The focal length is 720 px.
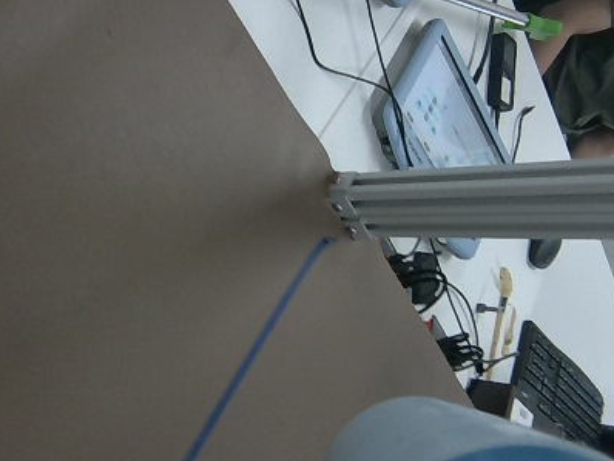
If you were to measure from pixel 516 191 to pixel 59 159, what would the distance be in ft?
1.10

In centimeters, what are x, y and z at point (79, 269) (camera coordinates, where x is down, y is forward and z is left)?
(2.6, 47.3, 15.2)

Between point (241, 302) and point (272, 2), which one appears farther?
point (272, 2)

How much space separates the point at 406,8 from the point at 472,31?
19.2 centimetres

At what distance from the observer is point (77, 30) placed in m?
0.47

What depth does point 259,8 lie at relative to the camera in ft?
2.48

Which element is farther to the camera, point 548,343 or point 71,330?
point 548,343

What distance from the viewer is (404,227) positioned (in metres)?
0.65

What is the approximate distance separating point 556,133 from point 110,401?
3.700 ft

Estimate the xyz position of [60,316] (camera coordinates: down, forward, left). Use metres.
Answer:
(0.056, 0.463, 0.160)

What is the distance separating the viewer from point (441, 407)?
20.8 centimetres

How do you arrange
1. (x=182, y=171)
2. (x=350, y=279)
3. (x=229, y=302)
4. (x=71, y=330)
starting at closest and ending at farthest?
(x=71, y=330) → (x=182, y=171) → (x=229, y=302) → (x=350, y=279)

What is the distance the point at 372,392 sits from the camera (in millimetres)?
740

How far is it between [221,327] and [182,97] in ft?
0.60

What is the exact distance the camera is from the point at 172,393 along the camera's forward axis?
0.53 m

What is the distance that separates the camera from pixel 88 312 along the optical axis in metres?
0.48

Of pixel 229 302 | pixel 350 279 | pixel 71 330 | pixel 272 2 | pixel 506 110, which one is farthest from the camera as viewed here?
pixel 506 110

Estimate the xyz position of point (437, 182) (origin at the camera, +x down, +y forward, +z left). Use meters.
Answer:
(-0.040, 0.605, -0.109)

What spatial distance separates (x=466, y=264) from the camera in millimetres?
1117

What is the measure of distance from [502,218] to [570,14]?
1.08 meters

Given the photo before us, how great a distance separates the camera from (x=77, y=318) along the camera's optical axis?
472 millimetres

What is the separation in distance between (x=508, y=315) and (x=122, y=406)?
0.86m

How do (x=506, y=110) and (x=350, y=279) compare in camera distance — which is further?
(x=506, y=110)
